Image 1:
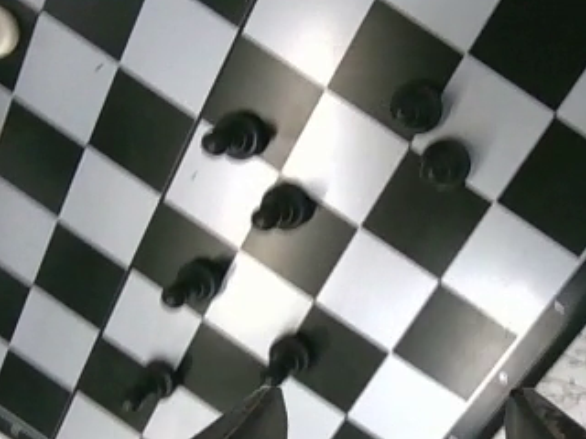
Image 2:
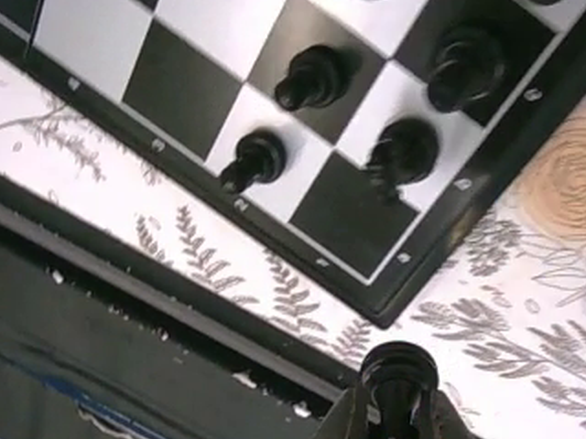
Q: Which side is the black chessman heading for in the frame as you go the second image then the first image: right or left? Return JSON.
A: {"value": "left"}
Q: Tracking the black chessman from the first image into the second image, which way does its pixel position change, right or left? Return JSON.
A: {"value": "right"}
